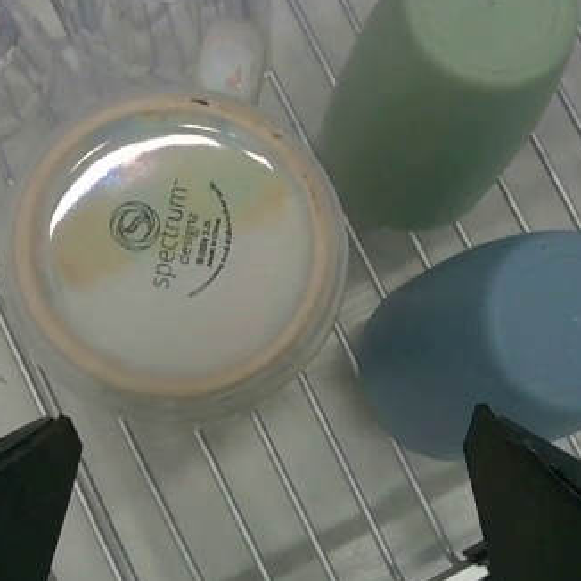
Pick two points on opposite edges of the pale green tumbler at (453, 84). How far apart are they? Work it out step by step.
Actual size ≈ 6.3 cm
Edges: (361, 33), (532, 129)
Apparent size = √((532 − 361)² + (129 − 33)²) = 196 px
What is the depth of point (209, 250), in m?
0.171
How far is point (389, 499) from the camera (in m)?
0.328
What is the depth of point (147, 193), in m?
0.171
